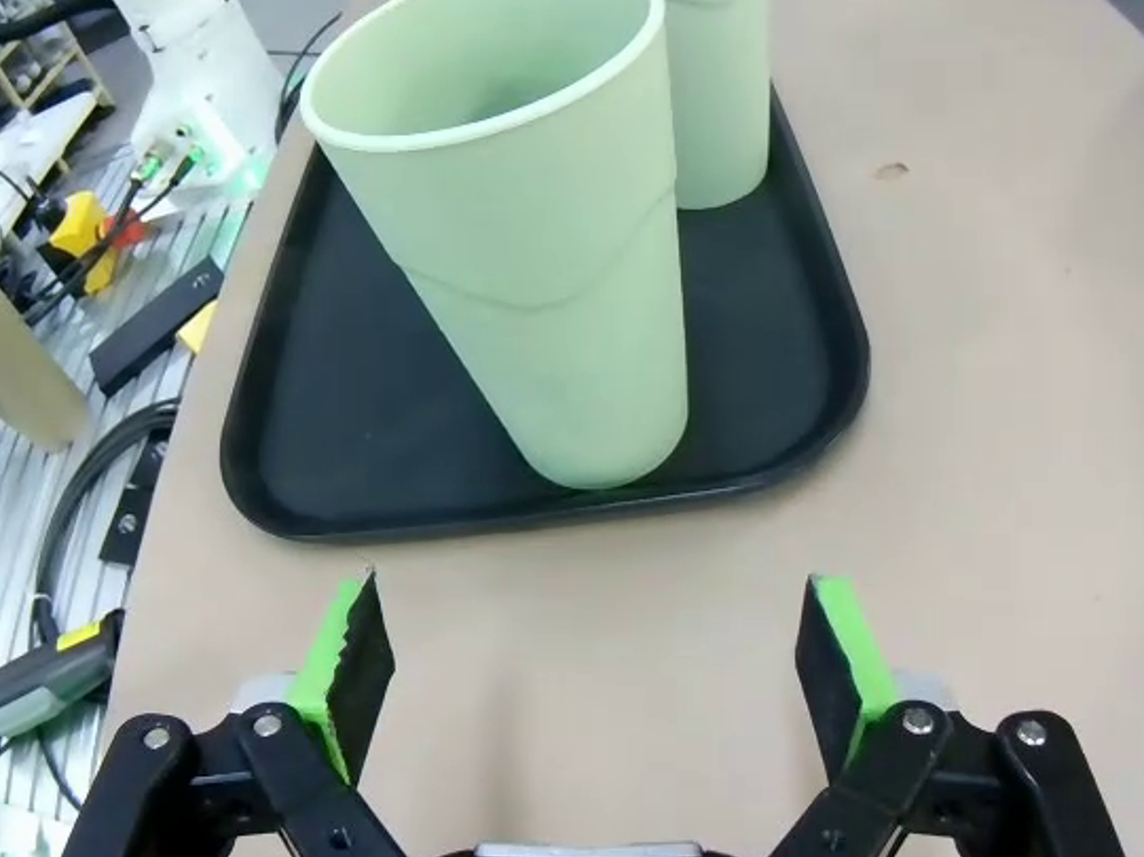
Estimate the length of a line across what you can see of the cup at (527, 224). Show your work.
True size ≈ 7.2 cm
Opposite edges: (378, 235), (673, 214)
Size in pixels = √((673 - 378)² + (235 - 214)²) = 296 px
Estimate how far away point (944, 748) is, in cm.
8.7
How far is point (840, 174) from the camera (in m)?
0.34
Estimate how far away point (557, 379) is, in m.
0.21
